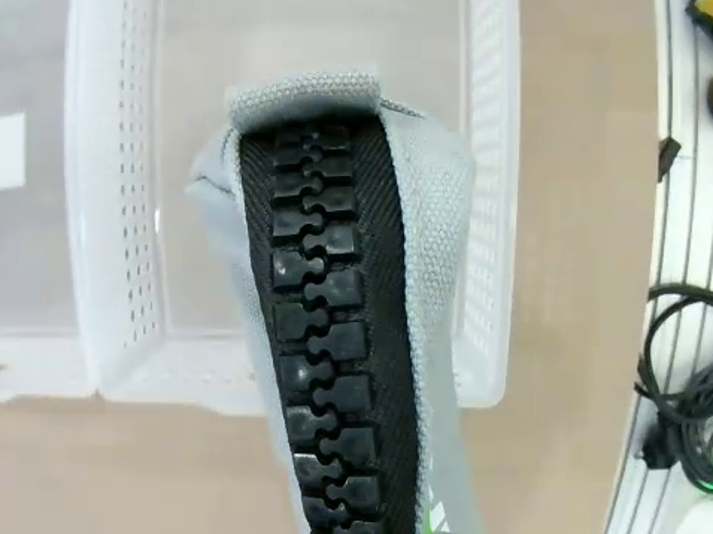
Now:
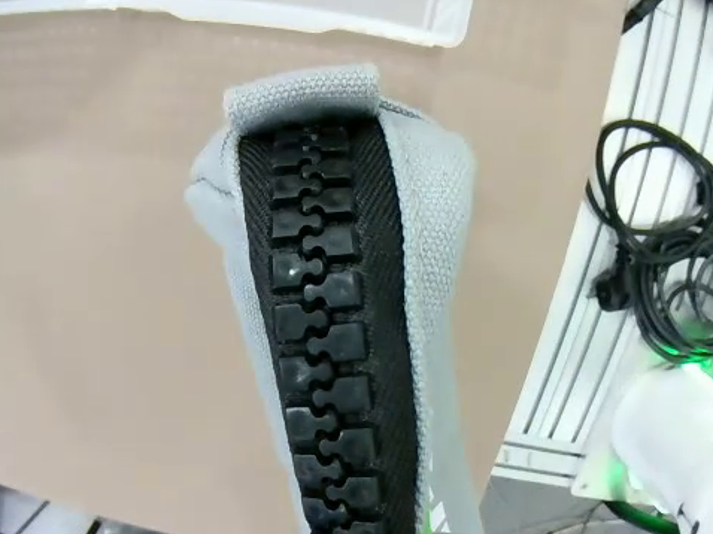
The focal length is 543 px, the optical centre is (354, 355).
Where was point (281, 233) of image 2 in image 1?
on the gripper
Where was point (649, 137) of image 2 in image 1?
[678, 297]
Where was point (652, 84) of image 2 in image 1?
[676, 238]
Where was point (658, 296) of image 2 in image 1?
[699, 441]
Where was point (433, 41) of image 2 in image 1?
[479, 401]
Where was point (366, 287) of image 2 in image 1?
on the gripper
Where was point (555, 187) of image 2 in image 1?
[599, 434]
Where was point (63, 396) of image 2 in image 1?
out of view
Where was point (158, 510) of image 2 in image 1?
out of view
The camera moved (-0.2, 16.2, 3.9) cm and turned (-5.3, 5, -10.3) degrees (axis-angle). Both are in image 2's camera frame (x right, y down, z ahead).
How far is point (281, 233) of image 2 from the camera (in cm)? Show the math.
In image 1: it moves with the camera, so can't triangulate
Estimated depth ≈ 7.6 cm
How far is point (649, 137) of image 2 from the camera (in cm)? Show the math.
In image 1: (678, 297)
Lens distortion: too large to triangulate
Estimated depth ≈ 43.4 cm
